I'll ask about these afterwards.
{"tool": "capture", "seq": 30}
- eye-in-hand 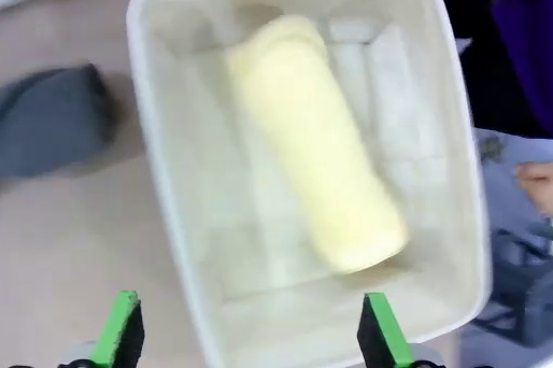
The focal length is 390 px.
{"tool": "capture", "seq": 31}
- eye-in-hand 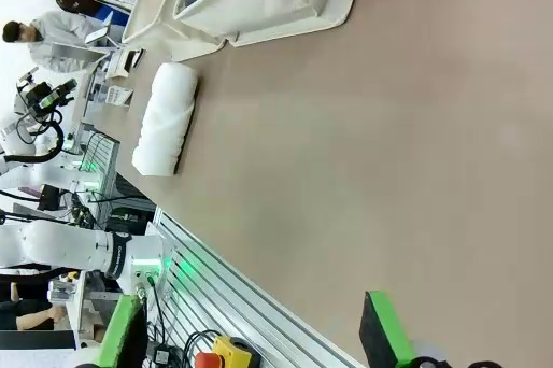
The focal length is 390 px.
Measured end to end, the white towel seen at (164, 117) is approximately 21 centimetres.
